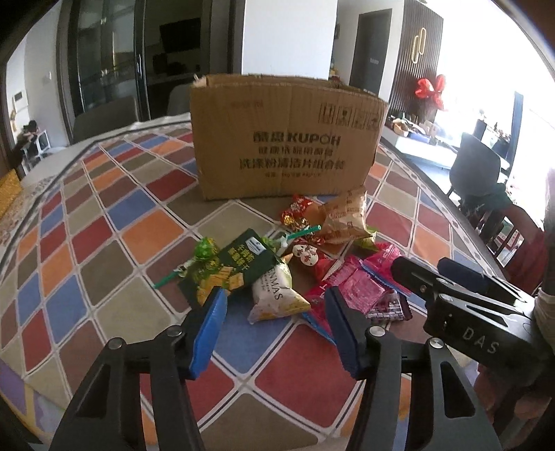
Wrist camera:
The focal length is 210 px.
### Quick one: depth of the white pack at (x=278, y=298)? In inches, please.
6.2

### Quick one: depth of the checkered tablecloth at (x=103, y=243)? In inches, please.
8.2

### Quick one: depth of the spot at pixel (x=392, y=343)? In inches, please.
2.5

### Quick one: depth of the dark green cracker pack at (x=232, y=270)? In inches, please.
6.8

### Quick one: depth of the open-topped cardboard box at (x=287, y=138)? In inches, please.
8.6

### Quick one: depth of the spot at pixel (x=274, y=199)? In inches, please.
11.1

